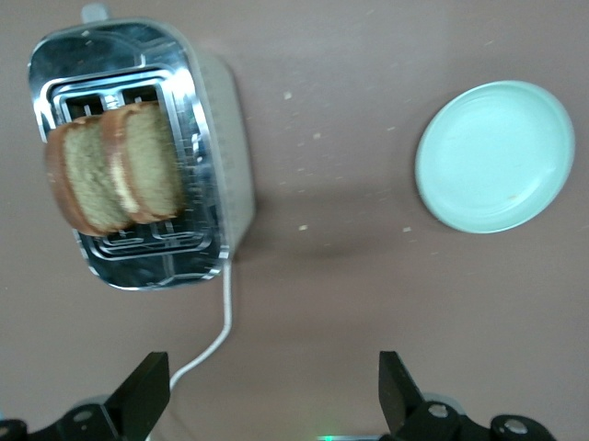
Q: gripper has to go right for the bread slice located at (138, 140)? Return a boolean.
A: false
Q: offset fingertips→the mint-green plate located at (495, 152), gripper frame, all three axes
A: 27.7 cm right, 13.2 cm up, 32.6 cm forward
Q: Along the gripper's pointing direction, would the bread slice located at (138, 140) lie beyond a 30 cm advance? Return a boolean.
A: false
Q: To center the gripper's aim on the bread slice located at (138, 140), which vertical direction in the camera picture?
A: up
